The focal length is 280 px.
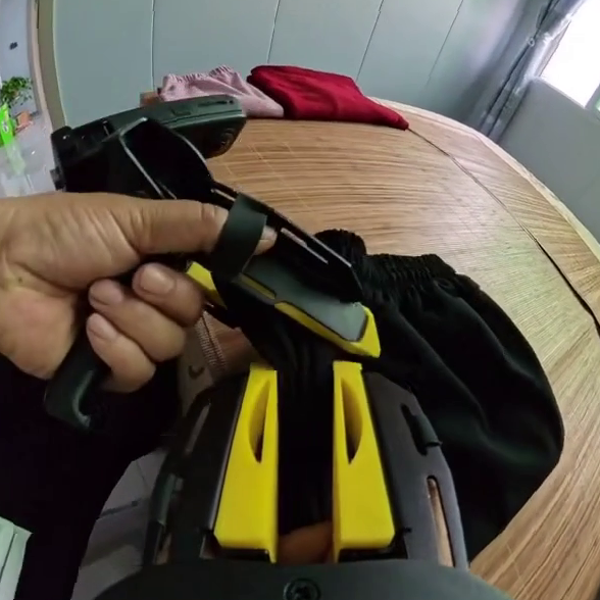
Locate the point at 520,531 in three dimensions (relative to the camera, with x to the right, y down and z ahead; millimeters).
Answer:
(228, 213, 164)

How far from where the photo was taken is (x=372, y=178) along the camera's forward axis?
19.99 inches

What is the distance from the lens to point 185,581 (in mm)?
33

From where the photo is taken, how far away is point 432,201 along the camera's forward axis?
50.9cm

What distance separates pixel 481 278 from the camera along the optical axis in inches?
15.44

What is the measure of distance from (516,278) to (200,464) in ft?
1.835

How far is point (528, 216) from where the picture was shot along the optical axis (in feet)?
2.179

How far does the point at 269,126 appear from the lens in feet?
1.975

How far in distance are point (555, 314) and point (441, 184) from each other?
1.190 ft

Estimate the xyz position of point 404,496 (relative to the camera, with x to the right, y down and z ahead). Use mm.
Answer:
(27, 48, 56)

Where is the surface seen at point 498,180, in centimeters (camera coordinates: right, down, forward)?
(63.2, -43.8, 78.7)

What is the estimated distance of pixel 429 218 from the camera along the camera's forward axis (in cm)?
45.9

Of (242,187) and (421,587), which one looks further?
(242,187)

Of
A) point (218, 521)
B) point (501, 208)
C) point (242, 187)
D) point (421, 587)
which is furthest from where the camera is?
point (501, 208)

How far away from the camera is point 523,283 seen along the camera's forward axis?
16.84 inches

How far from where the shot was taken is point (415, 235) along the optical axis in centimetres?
41.3

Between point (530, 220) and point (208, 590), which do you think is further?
point (530, 220)

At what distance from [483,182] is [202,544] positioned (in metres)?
0.943

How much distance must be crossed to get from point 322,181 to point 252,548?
19.04 inches

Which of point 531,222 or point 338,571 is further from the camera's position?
point 531,222

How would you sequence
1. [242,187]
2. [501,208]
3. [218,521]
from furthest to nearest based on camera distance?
[501,208], [242,187], [218,521]

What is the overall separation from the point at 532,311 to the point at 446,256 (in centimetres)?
18.0

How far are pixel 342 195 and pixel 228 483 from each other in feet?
1.443
